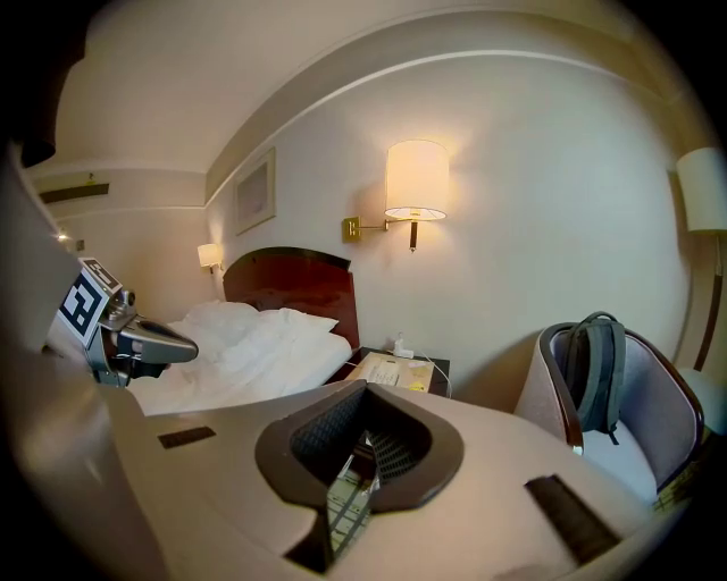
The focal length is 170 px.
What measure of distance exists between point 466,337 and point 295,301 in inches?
43.82

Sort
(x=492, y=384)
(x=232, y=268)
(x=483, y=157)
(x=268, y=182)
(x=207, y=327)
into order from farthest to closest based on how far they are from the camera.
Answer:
(x=232, y=268) → (x=268, y=182) → (x=207, y=327) → (x=492, y=384) → (x=483, y=157)

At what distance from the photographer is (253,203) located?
4.253 feet

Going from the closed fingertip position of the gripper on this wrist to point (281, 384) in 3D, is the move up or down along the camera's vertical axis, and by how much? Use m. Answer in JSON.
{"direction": "down", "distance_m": 0.288}

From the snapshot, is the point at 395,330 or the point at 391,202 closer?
the point at 391,202

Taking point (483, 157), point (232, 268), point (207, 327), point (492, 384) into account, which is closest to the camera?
point (483, 157)

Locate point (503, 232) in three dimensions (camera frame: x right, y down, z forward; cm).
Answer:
(58.8, -26.5, 58.6)

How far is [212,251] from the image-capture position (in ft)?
5.759

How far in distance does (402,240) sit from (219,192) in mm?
2483

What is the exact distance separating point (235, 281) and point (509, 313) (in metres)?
2.391

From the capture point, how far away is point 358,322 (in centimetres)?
102.3

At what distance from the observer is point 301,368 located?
2.311ft

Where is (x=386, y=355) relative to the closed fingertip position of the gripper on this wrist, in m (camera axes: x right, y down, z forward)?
(0.127, 0.280, 0.790)

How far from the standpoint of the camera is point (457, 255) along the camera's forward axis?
2.301 feet

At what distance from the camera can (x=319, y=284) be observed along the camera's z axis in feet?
3.522

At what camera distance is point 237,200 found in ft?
4.699

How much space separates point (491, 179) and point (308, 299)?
4.003ft

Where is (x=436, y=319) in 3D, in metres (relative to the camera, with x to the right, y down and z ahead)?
(0.355, 0.123, 0.804)

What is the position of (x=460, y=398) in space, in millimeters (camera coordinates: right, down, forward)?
(551, 601, 823)

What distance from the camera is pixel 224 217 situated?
64.68 inches

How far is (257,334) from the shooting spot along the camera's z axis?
728 mm

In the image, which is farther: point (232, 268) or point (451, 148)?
point (232, 268)

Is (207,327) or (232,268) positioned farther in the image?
(232,268)

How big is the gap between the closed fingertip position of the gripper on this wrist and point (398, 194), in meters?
0.611

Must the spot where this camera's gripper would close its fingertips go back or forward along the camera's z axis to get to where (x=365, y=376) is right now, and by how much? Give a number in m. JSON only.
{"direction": "forward", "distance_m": 0.548}

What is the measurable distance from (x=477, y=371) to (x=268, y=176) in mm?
1983

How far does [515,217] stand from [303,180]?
1.209 meters
